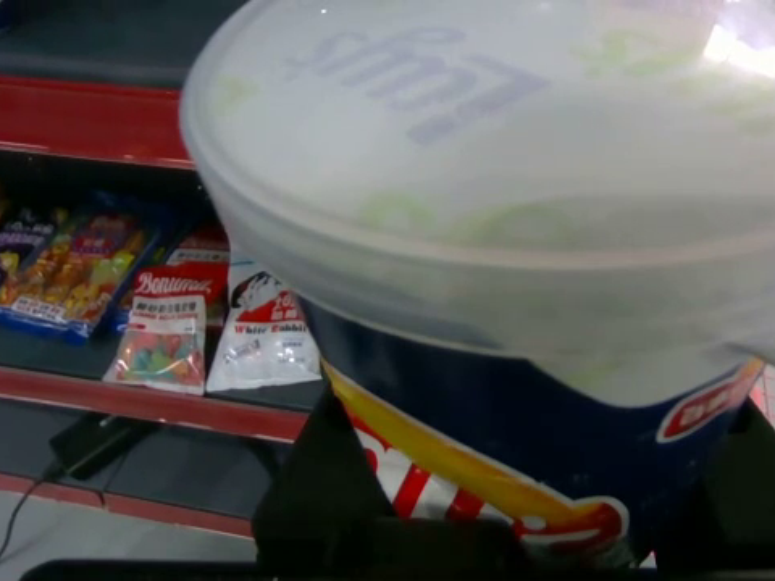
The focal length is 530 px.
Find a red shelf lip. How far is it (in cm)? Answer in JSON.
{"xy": [33, 115], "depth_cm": 29.2}
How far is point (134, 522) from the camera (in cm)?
98.2
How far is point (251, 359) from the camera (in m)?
0.624
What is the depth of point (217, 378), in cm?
62.4
